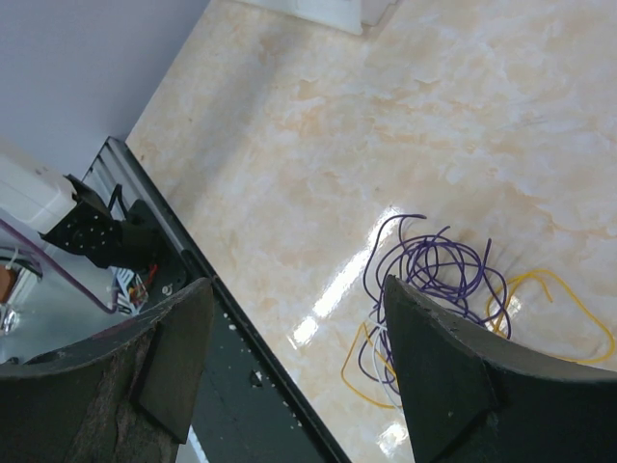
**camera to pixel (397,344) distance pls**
about 5.0 in

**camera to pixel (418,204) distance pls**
about 13.4 in

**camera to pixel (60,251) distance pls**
about 28.1 in

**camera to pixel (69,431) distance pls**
about 2.3 in

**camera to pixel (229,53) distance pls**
about 22.2 in

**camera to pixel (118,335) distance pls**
about 3.5 in

